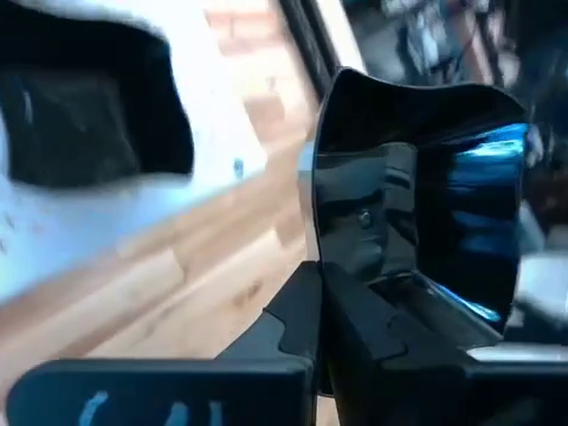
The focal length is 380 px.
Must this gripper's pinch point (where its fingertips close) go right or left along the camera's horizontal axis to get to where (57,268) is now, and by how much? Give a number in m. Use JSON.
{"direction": "left", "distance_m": 0.123}

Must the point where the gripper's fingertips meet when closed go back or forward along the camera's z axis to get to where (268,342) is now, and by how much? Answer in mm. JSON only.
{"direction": "back", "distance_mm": 48}

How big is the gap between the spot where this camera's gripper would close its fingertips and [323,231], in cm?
2.3

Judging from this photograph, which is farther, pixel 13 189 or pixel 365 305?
pixel 13 189

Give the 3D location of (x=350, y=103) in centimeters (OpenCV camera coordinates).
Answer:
(2.1, -3.5, 12.2)

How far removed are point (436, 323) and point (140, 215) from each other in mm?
167

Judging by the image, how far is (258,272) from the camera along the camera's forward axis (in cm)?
47.5

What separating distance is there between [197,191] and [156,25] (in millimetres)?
111

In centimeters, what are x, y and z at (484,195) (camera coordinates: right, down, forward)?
(7.6, -0.6, 14.3)

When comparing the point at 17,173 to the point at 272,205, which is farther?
the point at 272,205

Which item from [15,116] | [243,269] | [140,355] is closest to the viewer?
[15,116]

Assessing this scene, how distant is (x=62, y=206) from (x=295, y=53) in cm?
49.3

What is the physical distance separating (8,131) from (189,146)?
84 millimetres

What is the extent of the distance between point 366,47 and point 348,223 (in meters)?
2.555

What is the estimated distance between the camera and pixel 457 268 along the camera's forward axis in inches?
5.79

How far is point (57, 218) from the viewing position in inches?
7.54

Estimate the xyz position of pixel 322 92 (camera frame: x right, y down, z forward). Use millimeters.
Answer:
(63, -195, 624)

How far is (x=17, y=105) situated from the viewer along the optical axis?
0.179m

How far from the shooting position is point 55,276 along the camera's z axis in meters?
0.187

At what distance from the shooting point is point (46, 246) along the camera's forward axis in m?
0.186

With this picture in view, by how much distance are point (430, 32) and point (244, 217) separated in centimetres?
271.2

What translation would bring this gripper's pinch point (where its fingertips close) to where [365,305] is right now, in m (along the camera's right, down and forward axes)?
(0.005, -0.001, -0.032)

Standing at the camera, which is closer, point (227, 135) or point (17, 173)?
point (17, 173)

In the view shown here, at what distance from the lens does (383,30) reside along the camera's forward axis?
243.2 centimetres

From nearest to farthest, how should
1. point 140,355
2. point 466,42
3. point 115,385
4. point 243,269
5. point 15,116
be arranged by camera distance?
1. point 115,385
2. point 15,116
3. point 140,355
4. point 243,269
5. point 466,42

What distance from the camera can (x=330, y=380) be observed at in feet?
0.292

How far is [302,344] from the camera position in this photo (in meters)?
0.061
